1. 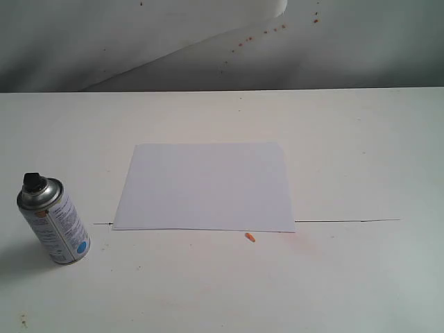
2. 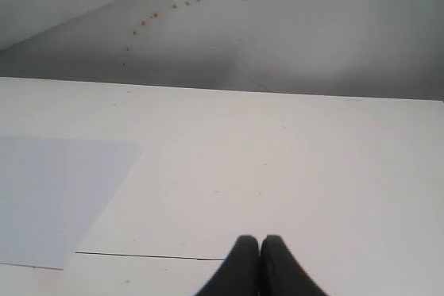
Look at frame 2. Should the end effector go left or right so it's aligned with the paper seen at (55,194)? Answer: Going by the photo, left.
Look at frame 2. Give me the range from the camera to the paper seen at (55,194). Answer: Approximately 16.5 inches.
